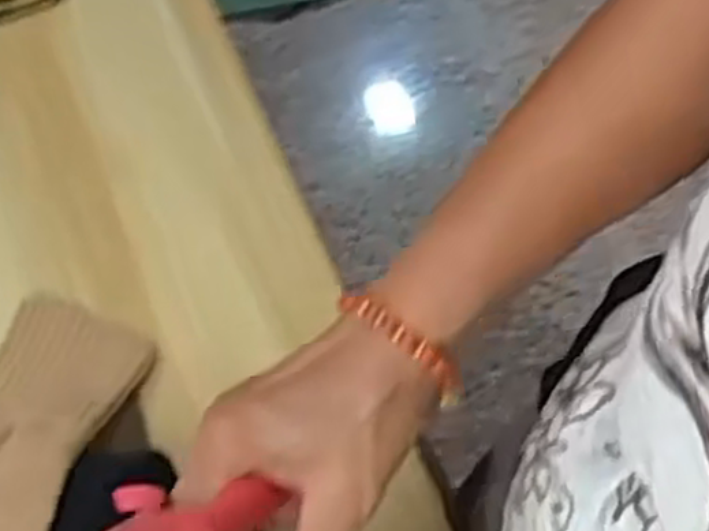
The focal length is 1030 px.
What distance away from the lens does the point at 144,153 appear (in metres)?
0.645

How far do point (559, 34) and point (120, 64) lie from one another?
41.38 inches

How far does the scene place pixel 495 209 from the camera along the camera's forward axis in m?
0.397

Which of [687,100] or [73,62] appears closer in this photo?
[687,100]

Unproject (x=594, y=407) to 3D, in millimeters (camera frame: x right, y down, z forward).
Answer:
(91, 55, 398)

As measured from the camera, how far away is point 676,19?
38.6 cm

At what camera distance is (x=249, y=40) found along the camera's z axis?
1.559 m

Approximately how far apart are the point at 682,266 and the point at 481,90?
1.277m

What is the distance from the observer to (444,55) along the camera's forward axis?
1625mm

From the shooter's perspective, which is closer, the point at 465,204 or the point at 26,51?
the point at 465,204

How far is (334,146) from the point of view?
4.957 ft

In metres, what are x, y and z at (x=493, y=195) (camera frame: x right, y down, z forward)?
(0.052, -0.025, 0.398)

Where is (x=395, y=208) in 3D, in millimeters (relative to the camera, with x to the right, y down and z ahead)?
(56, -79, 1477)

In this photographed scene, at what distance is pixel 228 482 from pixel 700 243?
0.187 meters

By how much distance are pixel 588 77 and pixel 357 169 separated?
1102mm

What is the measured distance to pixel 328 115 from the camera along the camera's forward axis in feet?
5.041

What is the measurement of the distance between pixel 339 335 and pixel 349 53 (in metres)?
1.248

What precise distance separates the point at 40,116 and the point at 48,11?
2.86 inches

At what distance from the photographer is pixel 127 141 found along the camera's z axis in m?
0.647

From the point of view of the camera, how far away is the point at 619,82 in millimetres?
391
